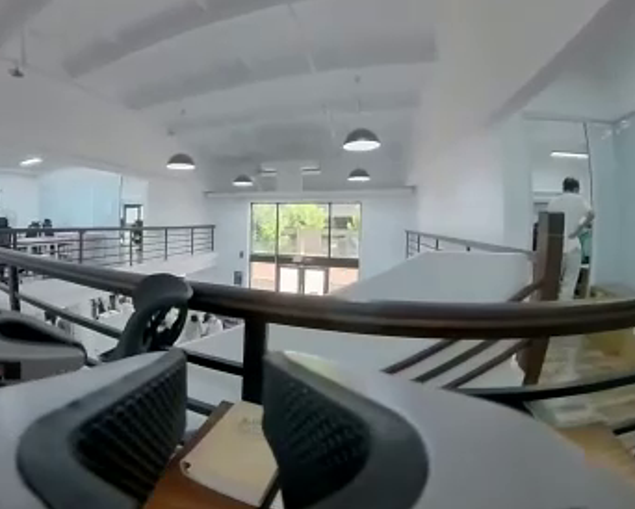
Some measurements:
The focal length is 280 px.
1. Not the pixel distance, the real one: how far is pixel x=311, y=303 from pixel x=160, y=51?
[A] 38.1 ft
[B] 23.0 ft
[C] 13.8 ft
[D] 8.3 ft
[C]
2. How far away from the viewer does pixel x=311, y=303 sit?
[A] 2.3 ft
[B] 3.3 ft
[A]
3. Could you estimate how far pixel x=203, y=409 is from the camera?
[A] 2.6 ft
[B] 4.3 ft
[A]
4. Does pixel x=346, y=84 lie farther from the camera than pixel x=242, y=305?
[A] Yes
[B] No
[A]
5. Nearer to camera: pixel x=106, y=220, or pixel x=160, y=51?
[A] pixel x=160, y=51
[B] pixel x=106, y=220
[A]
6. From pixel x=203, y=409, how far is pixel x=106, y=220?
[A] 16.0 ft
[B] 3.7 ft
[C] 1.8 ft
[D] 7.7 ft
[A]
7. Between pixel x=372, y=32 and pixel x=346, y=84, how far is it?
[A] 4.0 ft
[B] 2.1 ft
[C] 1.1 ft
[A]
